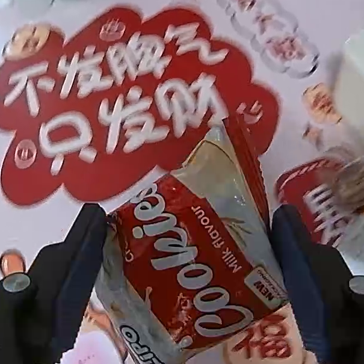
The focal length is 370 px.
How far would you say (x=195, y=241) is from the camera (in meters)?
0.112

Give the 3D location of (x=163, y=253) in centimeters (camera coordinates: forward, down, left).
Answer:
(11.4, 2.2, 0.6)

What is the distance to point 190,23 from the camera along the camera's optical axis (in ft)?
1.561

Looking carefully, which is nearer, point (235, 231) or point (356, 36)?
point (235, 231)

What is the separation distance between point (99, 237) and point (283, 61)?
1.318ft

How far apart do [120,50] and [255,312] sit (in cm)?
41.5

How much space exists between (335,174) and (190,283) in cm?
30.0

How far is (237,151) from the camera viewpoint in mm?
120

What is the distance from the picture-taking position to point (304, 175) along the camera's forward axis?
367 mm

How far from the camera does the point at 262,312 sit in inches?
4.42

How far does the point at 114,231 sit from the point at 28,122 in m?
0.331

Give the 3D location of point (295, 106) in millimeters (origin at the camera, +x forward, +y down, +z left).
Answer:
(408, -84, -131)

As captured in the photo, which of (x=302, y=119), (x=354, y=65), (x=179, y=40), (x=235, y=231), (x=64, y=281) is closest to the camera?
(x=64, y=281)

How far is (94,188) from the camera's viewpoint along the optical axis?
0.364 m

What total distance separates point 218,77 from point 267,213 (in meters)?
0.339

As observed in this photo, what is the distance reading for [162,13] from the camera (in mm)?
489

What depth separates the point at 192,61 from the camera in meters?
0.441

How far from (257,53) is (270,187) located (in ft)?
0.624

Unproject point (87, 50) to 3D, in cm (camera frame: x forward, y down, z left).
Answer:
(45.4, -17.0, 12.6)

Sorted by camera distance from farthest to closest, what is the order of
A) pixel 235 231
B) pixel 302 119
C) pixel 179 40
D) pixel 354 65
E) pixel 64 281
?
pixel 179 40
pixel 302 119
pixel 354 65
pixel 235 231
pixel 64 281

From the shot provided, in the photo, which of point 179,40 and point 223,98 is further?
point 179,40

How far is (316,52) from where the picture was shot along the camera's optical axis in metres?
0.449

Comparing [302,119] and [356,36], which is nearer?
[356,36]
